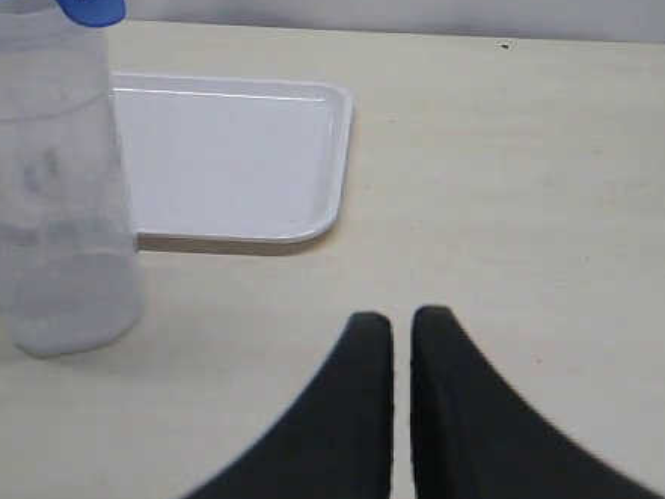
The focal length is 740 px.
1. 80 centimetres — is the container at [35, 175] closer than that to the camera? Return JSON.
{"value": true}
2. Which of these two is further from the camera: the surface at [594, 0], the surface at [629, 327]? Return JSON.
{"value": "surface at [594, 0]"}
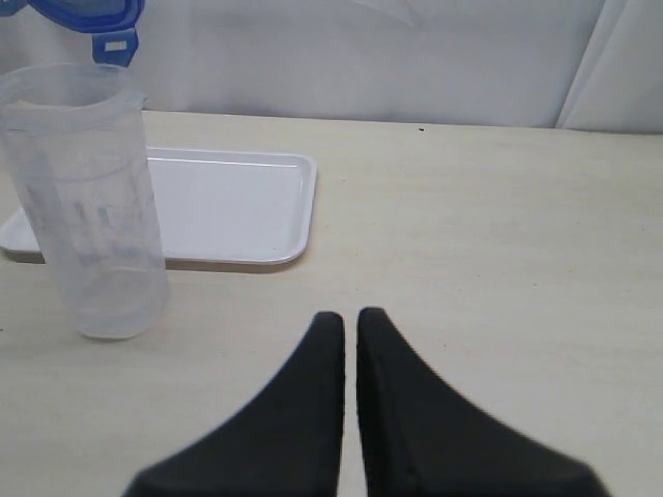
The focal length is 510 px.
3. 24 centimetres — is the surface at [467, 319] closer than that to the camera? Return JSON.
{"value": false}
4. Which of these two is further from the camera: the surface at [657, 194], the surface at [388, 408]? Return JSON.
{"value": "surface at [657, 194]"}
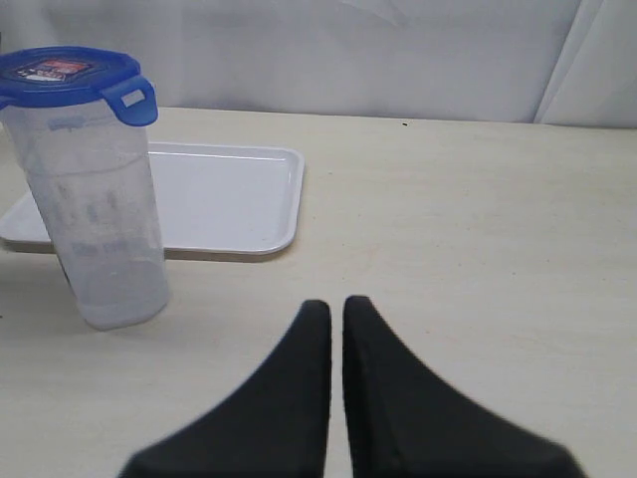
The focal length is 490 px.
5. 30 centimetres — is the tray at [224, 198] closer than that to the camera? Return JSON.
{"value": false}
6. Which of these two is further from the camera: the surface at [580, 259], the container at [101, 219]? Return JSON.
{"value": "surface at [580, 259]"}
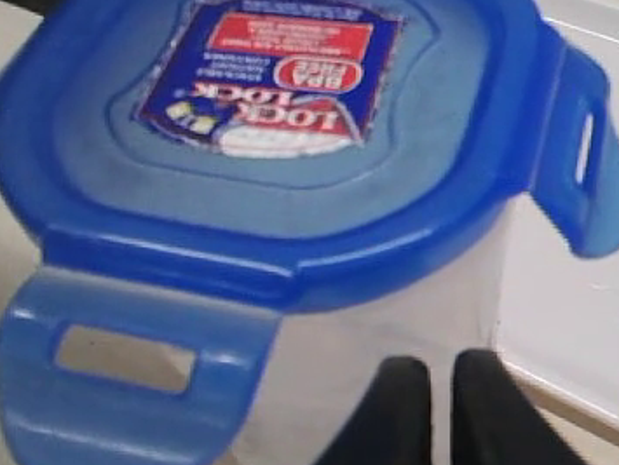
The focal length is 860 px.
7. 8 centimetres — is the lid at [267, 93] closer than that to the camera? Return JSON.
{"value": false}
